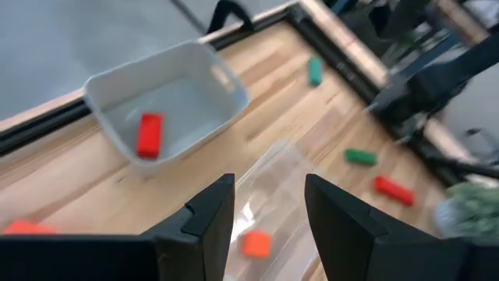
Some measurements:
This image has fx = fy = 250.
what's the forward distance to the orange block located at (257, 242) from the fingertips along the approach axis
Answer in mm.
186

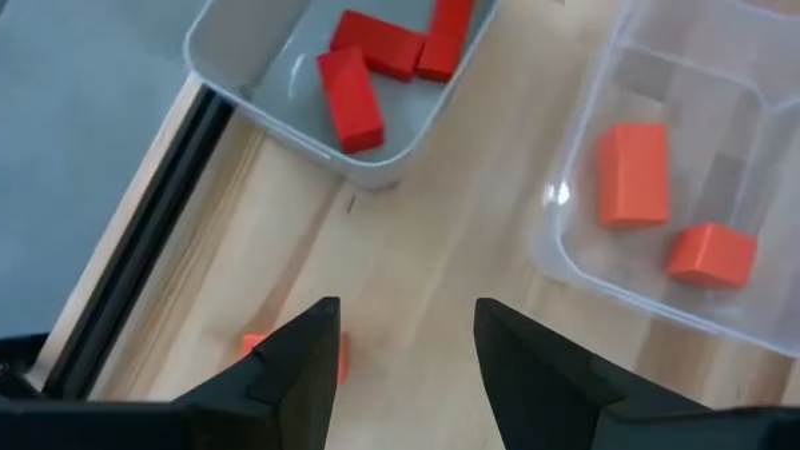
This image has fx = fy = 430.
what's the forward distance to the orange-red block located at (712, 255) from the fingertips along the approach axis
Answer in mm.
136

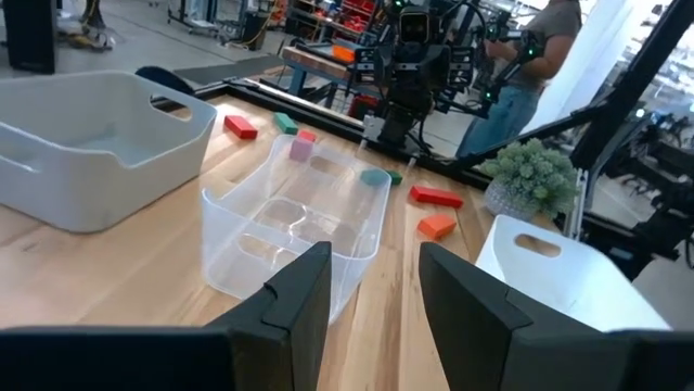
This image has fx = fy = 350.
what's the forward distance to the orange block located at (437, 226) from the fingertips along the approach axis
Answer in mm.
349

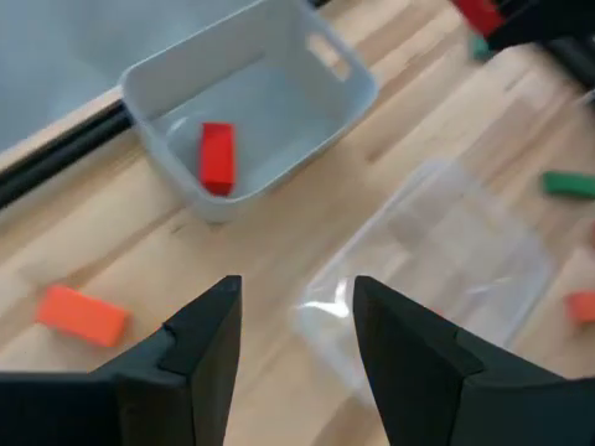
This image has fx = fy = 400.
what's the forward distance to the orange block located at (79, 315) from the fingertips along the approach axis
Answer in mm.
162

